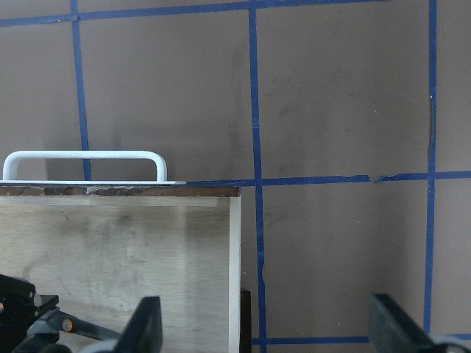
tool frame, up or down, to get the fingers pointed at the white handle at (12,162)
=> up
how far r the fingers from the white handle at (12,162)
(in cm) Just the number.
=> 31.5
